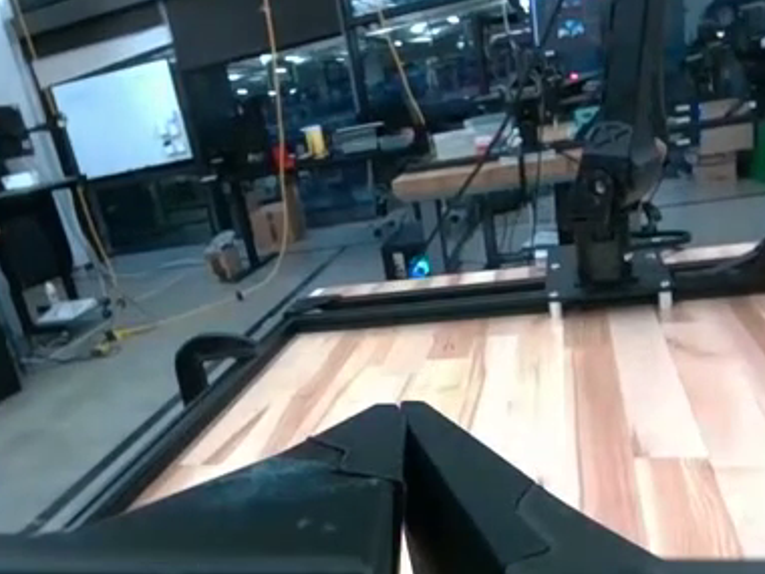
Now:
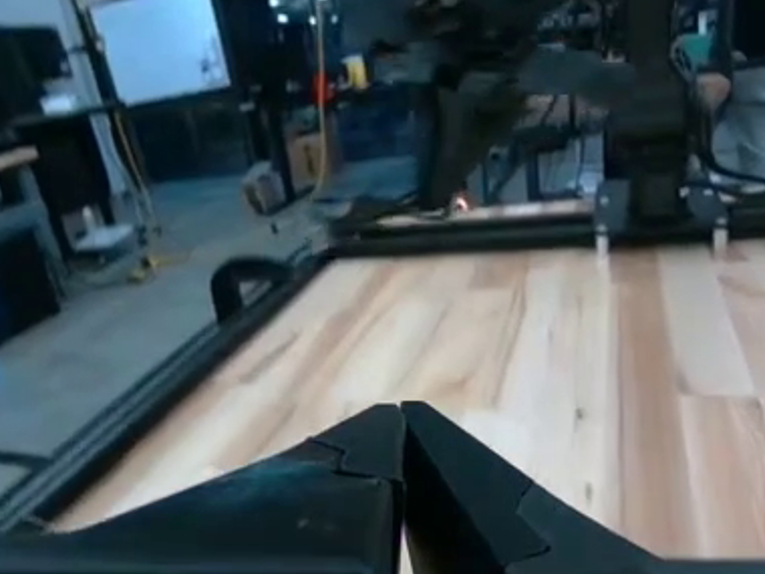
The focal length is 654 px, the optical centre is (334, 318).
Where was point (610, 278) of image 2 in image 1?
[565, 343]
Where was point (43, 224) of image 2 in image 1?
[4, 300]
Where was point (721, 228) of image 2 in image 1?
[666, 290]
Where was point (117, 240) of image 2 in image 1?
[81, 314]
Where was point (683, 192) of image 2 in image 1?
[627, 257]
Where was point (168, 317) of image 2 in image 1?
[133, 389]
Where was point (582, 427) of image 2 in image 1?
hidden
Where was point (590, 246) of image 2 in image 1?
[544, 312]
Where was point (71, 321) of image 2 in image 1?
[33, 398]
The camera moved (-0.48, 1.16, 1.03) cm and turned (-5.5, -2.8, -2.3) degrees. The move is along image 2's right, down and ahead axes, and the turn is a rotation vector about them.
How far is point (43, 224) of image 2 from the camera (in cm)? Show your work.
Same point in image 1: (4, 300)
Lens distortion: small
Without the rotation = (4, 300) rotated by (5.5, 2.8, 2.3) degrees = (43, 226)
Parallax in y = 226 − 224 = 2 px, too small to triangulate
Depth by eye ≈ 356.9 cm
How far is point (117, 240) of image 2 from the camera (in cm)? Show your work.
Same point in image 1: (81, 314)
Lens distortion: small
Without the rotation = (81, 314) rotated by (5.5, 2.8, 2.3) degrees = (117, 242)
Parallax in y = 242 − 240 = 2 px, too small to triangulate
Depth by eye ≈ 416.7 cm
